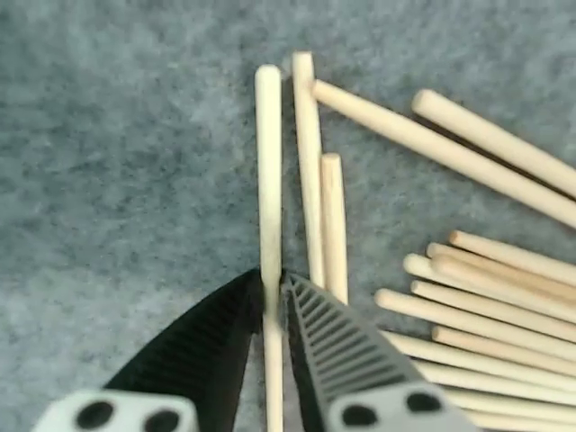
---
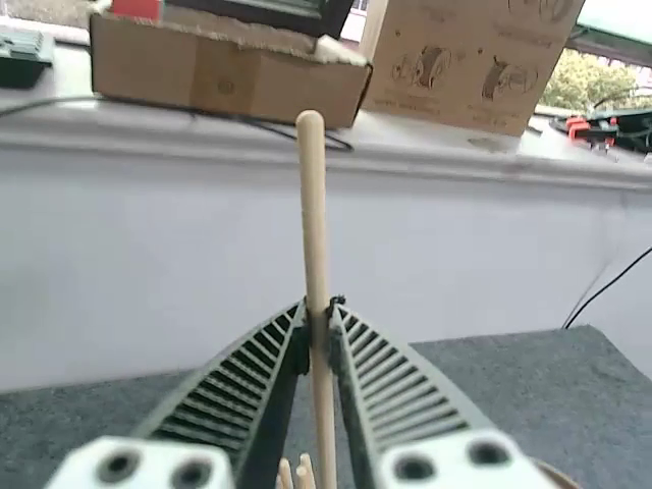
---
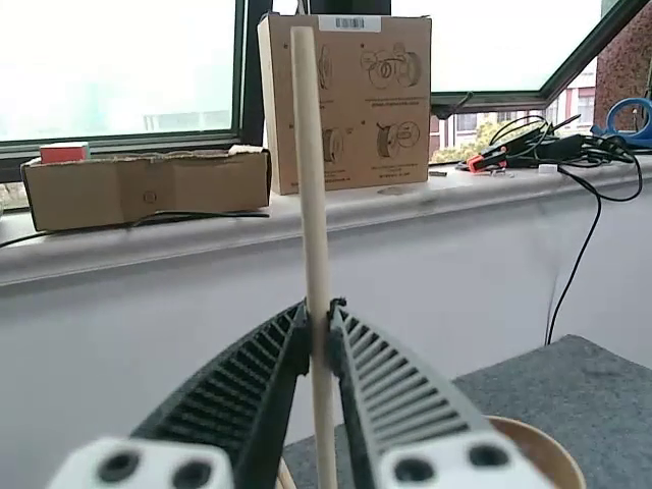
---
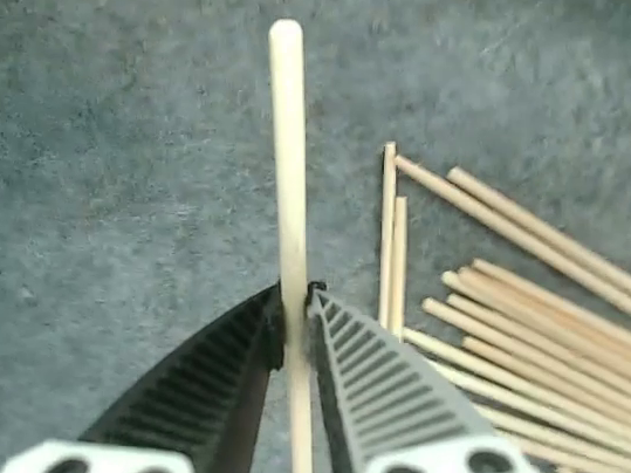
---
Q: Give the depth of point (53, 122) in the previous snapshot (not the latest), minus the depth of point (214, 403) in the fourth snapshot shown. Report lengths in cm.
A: 55.8
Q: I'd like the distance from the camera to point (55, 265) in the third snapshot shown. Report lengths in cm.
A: 33.9
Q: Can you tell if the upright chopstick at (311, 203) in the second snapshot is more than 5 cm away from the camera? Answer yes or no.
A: Yes
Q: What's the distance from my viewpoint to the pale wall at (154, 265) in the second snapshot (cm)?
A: 39.9
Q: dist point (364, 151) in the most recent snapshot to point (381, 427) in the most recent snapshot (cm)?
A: 15.7
